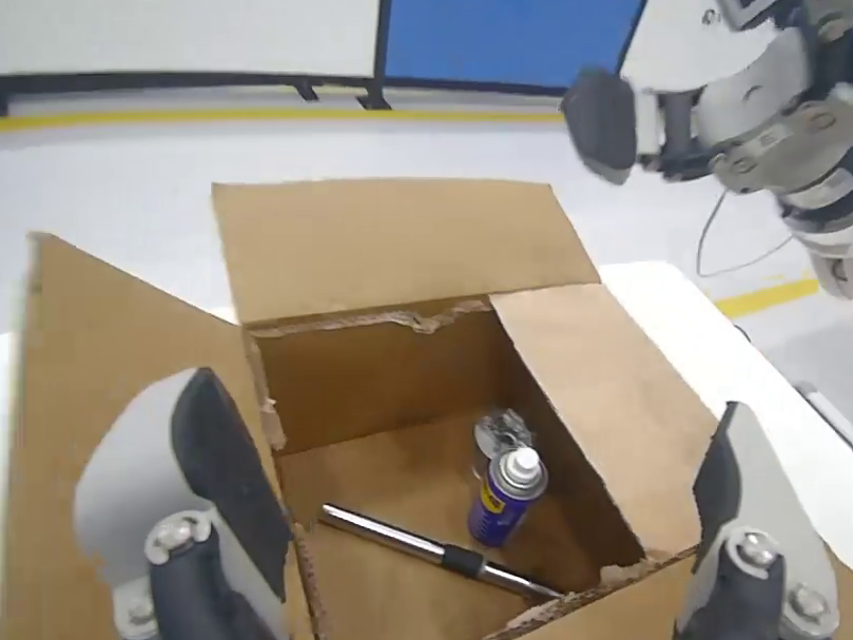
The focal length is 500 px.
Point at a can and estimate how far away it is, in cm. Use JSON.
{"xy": [518, 479], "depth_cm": 35.7}
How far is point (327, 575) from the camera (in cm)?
38.1
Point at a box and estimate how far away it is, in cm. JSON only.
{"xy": [395, 309], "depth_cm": 37.2}
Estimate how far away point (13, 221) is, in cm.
134.9
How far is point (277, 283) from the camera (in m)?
0.343
